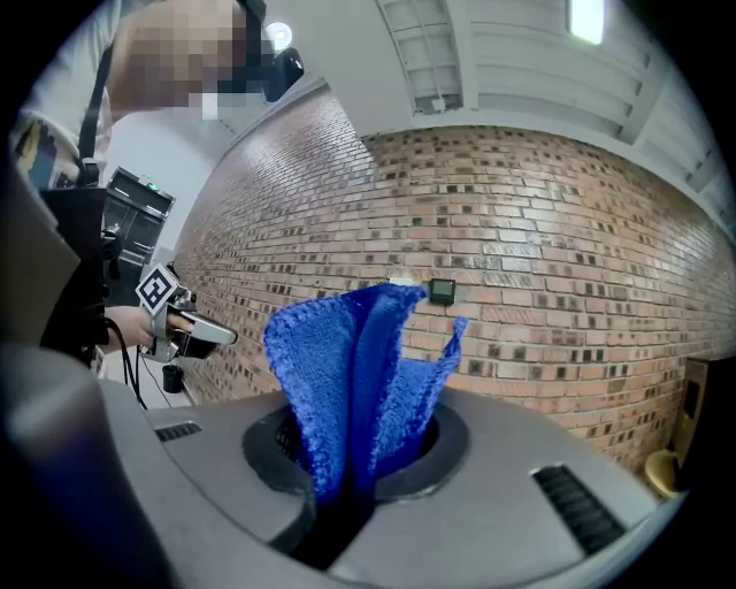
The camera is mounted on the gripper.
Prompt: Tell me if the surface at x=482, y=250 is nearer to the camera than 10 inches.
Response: nope

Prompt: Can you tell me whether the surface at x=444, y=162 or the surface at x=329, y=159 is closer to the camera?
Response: It looks like the surface at x=444, y=162 is nearer.

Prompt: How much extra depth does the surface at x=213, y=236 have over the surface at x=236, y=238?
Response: The surface at x=213, y=236 is farther by 11.2 inches.

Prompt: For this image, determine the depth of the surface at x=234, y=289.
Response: Maybe 43.5 inches.

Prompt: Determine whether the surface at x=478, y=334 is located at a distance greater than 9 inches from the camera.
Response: yep

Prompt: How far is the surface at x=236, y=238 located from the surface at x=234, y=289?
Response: The distance is about 19.7 inches.

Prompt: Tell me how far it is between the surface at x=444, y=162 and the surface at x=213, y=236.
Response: Approximately 91.3 inches.

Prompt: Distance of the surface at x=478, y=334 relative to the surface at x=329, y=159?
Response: ~53.6 inches

